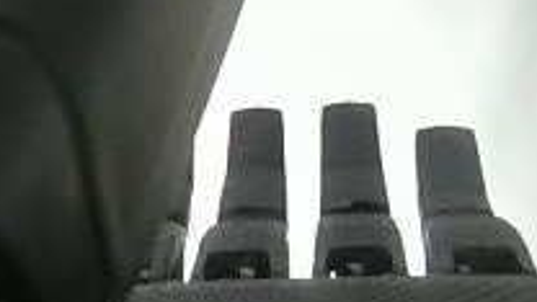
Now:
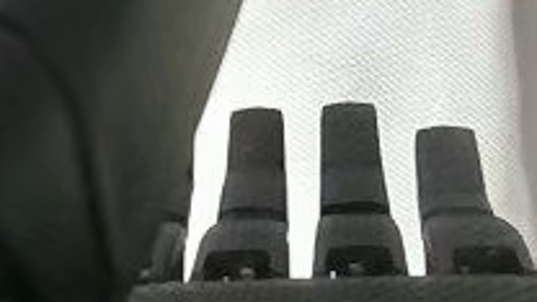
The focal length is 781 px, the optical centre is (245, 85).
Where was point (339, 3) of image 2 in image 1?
out of view
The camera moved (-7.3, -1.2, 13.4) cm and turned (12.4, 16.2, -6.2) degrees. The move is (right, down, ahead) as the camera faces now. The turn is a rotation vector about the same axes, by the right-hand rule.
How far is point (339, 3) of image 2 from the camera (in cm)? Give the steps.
In image 1: out of view, so can't triangulate
Depth ≈ 39.7 cm
